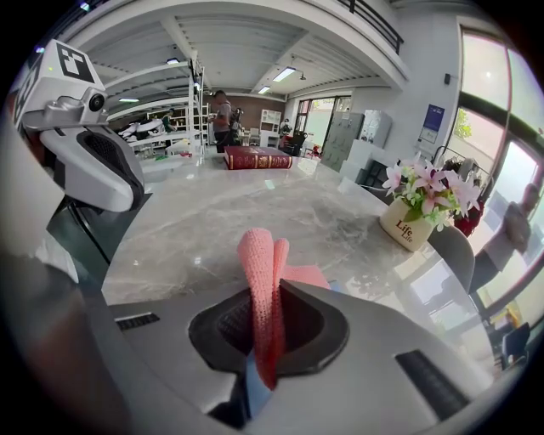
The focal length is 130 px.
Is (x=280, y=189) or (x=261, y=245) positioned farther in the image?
(x=280, y=189)

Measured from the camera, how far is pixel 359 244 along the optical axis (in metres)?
0.200

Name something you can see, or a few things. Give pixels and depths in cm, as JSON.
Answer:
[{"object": "pink cloth", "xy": [257, 280], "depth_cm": 8.3}]

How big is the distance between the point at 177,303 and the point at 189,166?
45.1 cm

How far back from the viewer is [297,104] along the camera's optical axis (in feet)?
13.980

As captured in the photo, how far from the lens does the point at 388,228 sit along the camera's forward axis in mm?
233

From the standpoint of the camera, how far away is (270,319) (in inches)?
2.88

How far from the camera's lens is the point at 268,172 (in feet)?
1.322

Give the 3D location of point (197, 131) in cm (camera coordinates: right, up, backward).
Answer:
(-110.1, 120.7, -144.9)

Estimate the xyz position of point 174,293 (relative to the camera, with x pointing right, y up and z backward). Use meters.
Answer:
(-0.105, -0.081, -0.101)

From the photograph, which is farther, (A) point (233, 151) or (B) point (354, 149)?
(B) point (354, 149)

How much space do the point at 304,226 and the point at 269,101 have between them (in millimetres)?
6512

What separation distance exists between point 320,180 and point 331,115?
167.89 inches

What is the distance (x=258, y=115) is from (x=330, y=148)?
3.851 m

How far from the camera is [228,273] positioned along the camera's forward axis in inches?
5.24

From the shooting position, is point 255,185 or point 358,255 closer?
point 358,255

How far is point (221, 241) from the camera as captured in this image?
166 mm

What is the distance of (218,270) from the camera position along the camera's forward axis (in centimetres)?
13.3
